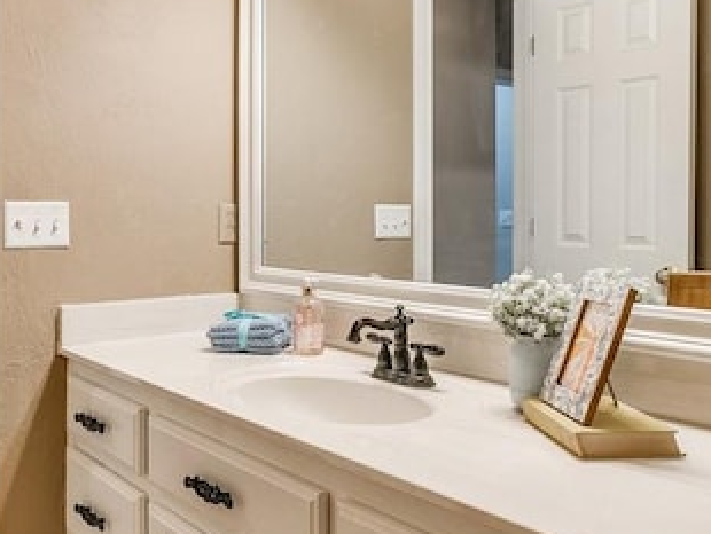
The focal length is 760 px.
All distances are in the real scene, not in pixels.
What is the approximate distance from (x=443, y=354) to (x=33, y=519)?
1.11 meters

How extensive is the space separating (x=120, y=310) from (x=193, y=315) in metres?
0.22

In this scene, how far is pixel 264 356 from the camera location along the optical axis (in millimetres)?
1775

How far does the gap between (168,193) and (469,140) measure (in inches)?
32.6

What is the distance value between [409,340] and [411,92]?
588 millimetres

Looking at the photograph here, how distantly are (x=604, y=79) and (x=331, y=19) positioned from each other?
828 mm

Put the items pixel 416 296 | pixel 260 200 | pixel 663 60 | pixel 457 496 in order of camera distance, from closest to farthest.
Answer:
pixel 457 496 < pixel 663 60 < pixel 416 296 < pixel 260 200

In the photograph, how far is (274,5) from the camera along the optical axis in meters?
2.11

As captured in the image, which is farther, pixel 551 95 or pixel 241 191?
pixel 241 191

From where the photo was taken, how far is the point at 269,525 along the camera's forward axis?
1.21m

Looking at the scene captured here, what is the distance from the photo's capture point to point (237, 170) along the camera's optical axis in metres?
2.19

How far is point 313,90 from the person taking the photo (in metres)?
2.06

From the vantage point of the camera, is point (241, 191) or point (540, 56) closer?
point (540, 56)

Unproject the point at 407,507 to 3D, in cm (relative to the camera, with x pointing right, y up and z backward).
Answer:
(6, -31, -101)

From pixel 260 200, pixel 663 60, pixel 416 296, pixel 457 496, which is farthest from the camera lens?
pixel 260 200

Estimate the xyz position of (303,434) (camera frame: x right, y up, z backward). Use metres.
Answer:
(-0.08, -0.25, -1.15)

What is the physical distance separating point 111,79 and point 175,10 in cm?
29

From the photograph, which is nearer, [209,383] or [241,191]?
[209,383]

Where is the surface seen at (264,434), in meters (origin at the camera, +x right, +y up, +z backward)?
(-0.15, -0.26, -1.19)

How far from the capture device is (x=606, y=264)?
146 cm

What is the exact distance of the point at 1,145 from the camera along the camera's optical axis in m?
1.70

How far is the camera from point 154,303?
199 centimetres

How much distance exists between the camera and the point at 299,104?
6.86ft
